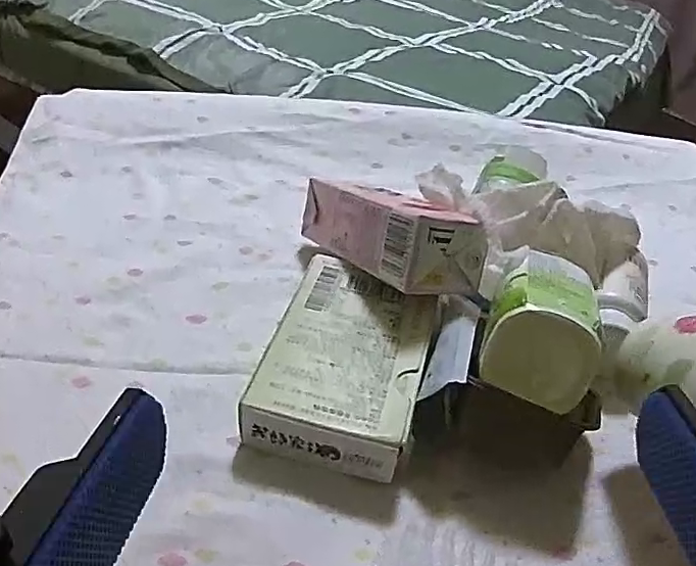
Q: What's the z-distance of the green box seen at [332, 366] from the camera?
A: 28.7 centimeters from the camera.
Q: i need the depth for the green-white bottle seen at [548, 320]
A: I'd say 25.0 centimeters.
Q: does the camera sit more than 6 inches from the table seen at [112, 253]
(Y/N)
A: Y
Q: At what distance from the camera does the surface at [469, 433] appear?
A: 27.8 centimeters.
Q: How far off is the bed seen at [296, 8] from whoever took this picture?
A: The bed seen at [296, 8] sits about 143.7 centimeters away.
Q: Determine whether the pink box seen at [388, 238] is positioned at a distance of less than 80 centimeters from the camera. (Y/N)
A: Y
